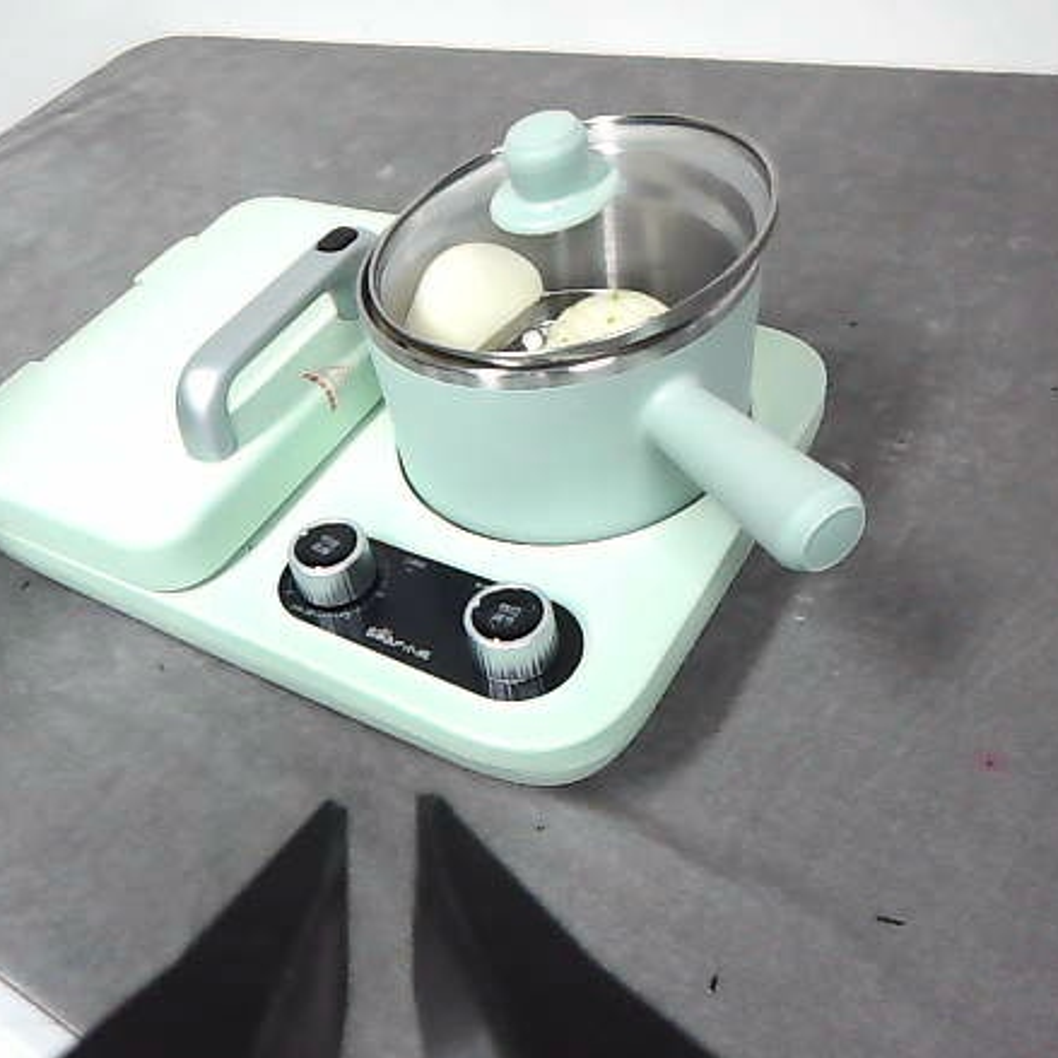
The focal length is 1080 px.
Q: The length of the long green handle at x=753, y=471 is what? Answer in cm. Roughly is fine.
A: 9 centimeters
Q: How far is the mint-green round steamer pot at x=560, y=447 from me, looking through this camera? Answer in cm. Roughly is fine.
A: 40 centimeters
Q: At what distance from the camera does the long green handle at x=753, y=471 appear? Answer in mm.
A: 352 millimeters
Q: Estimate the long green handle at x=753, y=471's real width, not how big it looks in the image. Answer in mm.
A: 29 millimeters
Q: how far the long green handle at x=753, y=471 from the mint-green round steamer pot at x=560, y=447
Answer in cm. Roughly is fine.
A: 7 centimeters
